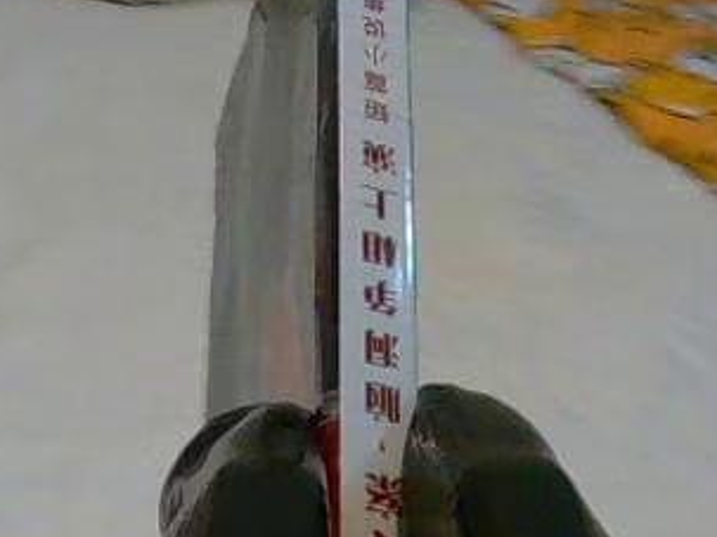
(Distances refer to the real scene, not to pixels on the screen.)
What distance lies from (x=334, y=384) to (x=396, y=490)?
0.038ft

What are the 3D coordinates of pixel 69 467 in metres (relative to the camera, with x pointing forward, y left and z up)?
(0.358, 0.111, -0.077)

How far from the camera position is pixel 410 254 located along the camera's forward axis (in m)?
0.10

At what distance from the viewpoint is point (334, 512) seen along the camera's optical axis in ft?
0.28

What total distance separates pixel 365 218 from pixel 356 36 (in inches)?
0.92

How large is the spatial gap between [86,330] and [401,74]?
0.37m

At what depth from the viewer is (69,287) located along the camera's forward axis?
1.607 feet

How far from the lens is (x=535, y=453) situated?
0.267 feet

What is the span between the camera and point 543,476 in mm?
76

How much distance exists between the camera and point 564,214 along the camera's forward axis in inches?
26.43

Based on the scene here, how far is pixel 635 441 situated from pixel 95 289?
27.3cm

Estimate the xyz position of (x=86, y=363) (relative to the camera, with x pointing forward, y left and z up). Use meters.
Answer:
(0.426, 0.123, -0.043)

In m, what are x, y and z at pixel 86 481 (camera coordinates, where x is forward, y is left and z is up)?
(0.353, 0.103, -0.081)

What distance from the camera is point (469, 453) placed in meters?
0.08

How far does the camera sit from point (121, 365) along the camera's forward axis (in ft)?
1.41

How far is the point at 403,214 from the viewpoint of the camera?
104 millimetres

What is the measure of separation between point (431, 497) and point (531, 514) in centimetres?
1.1

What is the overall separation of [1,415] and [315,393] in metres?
0.32
